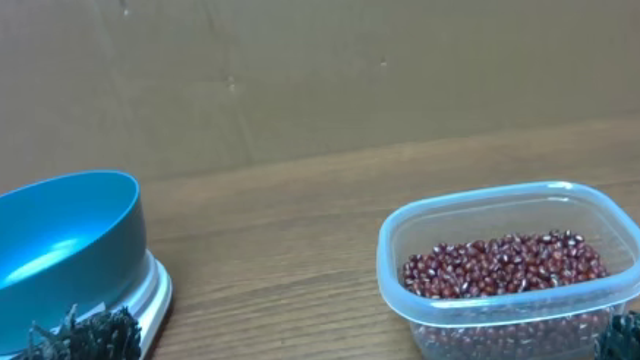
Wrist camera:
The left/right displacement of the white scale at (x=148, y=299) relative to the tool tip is 0.175 metres to the left.
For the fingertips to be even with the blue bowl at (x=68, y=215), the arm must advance 0.290 metres.
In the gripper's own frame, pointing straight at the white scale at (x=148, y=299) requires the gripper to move down.
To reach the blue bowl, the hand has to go left.
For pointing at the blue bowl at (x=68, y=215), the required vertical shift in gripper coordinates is down.
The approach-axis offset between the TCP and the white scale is 0.220 metres.
